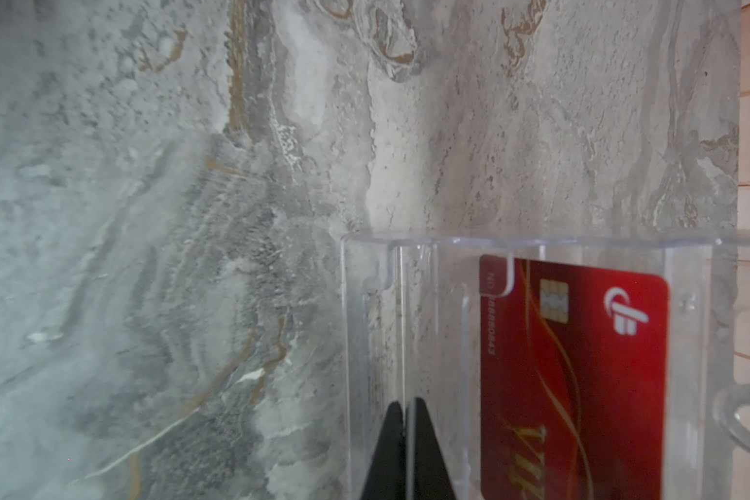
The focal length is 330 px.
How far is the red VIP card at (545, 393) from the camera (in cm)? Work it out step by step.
Actual size ≈ 5.3 cm
Opposite edges: (481, 391), (664, 398)
Apparent size = √((664 - 481)² + (398 - 391)²) = 183 px
Depth = focal length × actual size / apparent size = 330 × 5.3 / 183 = 9.6 cm
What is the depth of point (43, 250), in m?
0.085
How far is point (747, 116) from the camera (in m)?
0.277
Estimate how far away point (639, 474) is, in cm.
8.3
